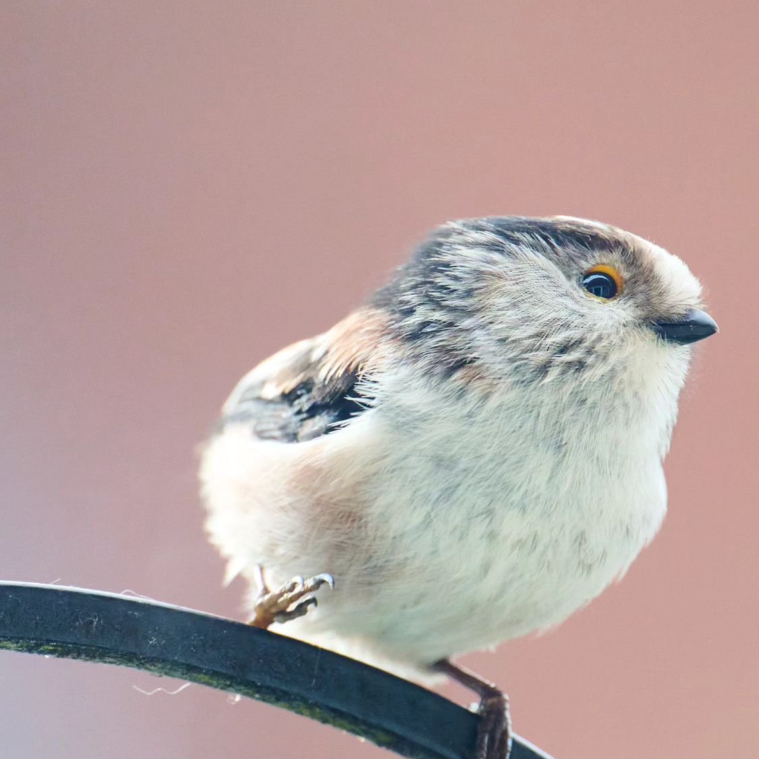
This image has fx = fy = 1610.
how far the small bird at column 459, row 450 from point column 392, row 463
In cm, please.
0.7 centimeters
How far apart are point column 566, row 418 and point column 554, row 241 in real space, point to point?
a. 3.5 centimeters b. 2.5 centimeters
b.
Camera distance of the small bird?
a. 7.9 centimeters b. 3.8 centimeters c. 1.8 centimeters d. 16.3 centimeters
d.
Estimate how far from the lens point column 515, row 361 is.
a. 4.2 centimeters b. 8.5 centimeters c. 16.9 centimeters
c.
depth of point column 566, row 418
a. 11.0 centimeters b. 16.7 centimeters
b.
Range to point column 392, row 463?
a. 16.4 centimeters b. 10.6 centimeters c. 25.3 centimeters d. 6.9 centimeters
a.
